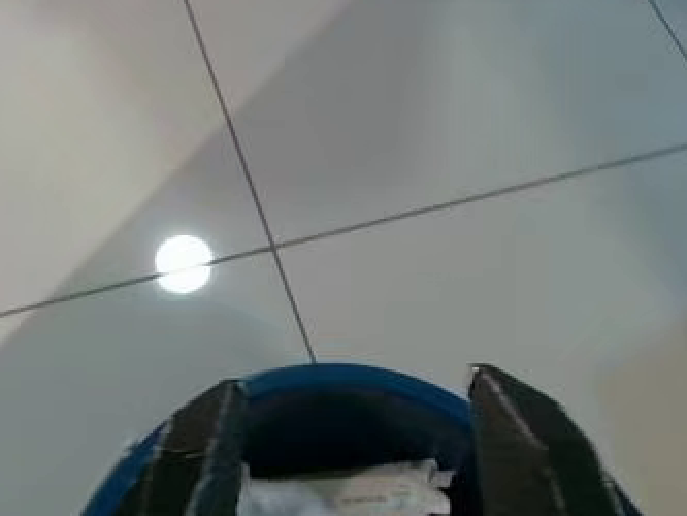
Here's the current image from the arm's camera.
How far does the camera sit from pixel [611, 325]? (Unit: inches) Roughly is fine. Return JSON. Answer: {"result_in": 33}
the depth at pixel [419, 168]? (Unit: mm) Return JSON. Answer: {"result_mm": 857}
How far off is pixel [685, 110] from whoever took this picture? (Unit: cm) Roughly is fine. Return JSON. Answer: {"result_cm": 96}
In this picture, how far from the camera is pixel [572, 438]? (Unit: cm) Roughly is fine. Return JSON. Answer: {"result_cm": 9}
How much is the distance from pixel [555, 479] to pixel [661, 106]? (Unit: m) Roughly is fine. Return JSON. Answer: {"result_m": 0.95}
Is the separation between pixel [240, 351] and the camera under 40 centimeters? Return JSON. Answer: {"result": false}
